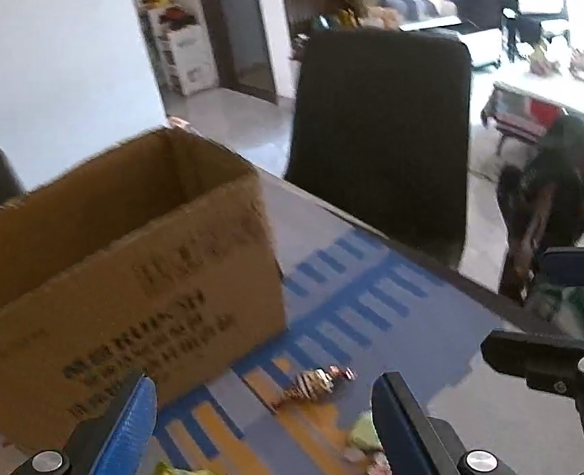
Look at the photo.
Relative to the camera, the spot at (148,293) sits at a depth of 9.2 inches.
The distance between the lens and the spot at (145,286) is 9.0 inches.
The spot at (432,264) is more remote from the camera than the spot at (549,426) by 5.8 inches.
From where the picture was taken, the spot at (559,469) is about 8.2 inches away.
The z-distance from the camera to the spot at (192,214) is 9.1 inches.
The spot at (244,467) sits 9.9 inches from the camera.
